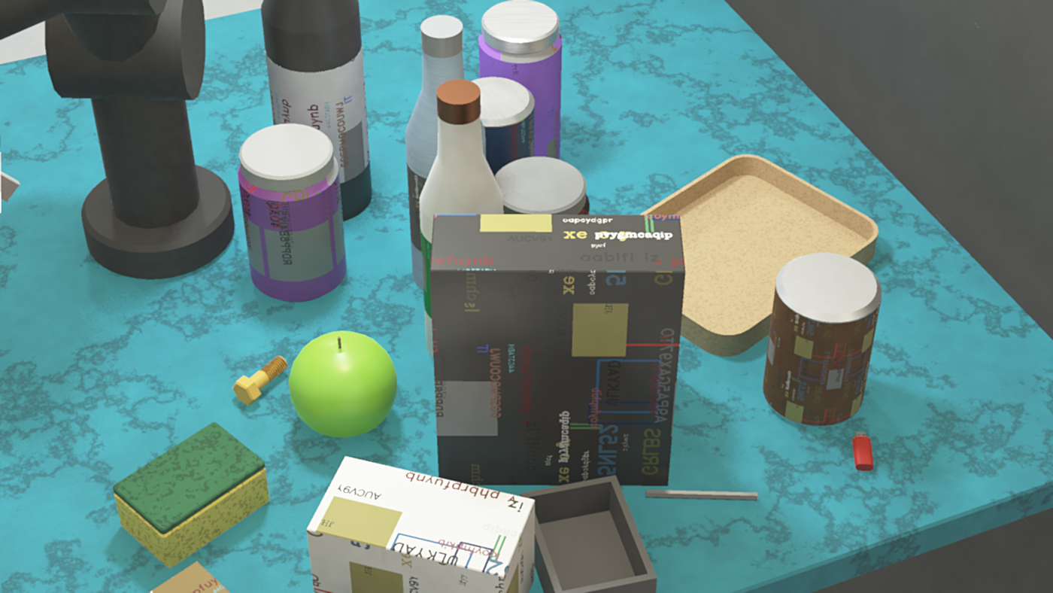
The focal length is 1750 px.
Query: How far does the camera sit from pixel (684, 176)?
Result: 1.5 meters
Query: What is the direct line distance between pixel (325, 392) and the bolt seen at (258, 381)?
Result: 0.1 meters
Query: Find the distance between pixel (581, 390) and the camera.
Result: 1.2 meters
Query: What's the z-distance of the tray seen at (751, 245) from the camera?
Result: 1.4 meters
